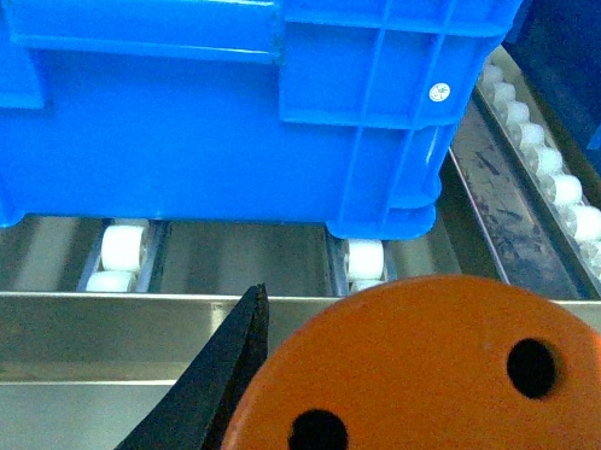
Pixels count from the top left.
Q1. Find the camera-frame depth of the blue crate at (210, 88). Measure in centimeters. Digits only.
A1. 21.4

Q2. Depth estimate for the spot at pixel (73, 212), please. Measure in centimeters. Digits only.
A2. 27.2

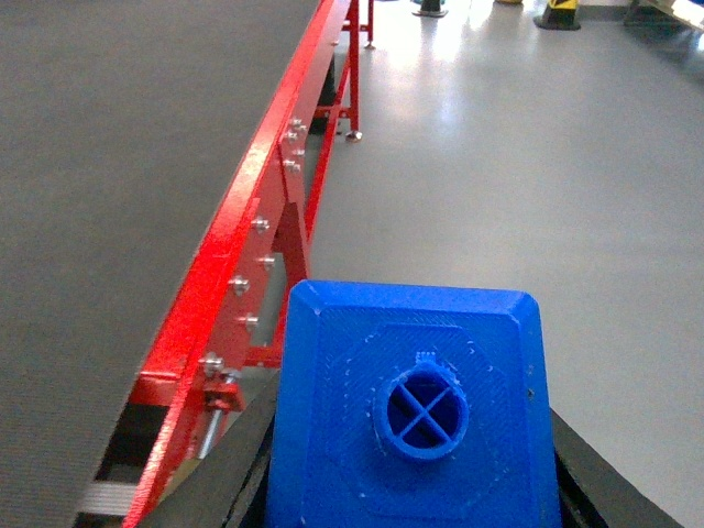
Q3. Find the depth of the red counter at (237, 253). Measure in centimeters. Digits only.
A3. 40.3

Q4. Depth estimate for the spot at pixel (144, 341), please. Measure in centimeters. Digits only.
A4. 33.5

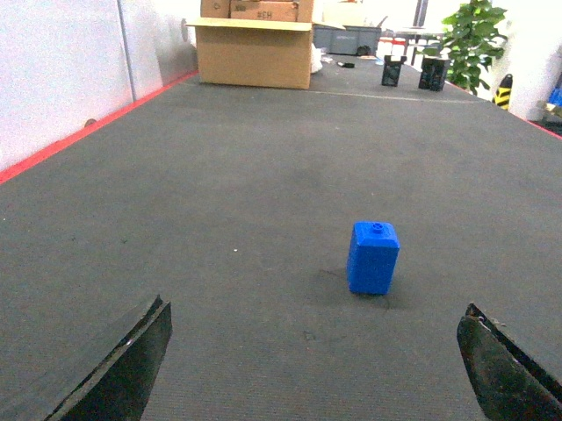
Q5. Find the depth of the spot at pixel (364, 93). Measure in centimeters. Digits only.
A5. 142.9

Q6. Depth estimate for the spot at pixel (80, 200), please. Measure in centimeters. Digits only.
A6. 56.7

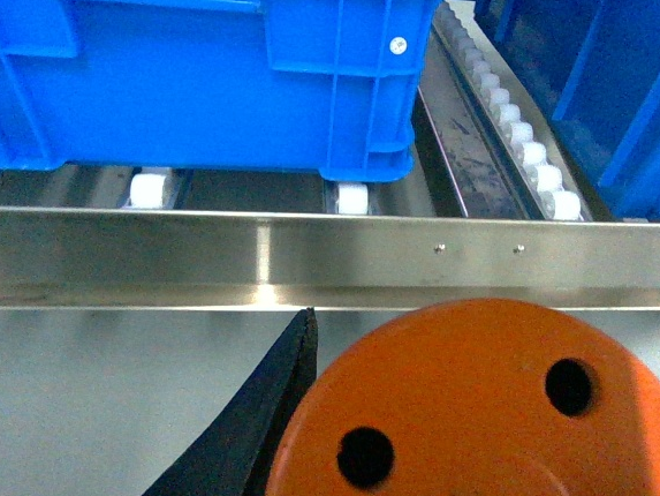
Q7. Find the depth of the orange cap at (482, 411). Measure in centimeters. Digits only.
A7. 6.4

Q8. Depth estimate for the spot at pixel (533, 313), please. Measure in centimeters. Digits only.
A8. 6.7

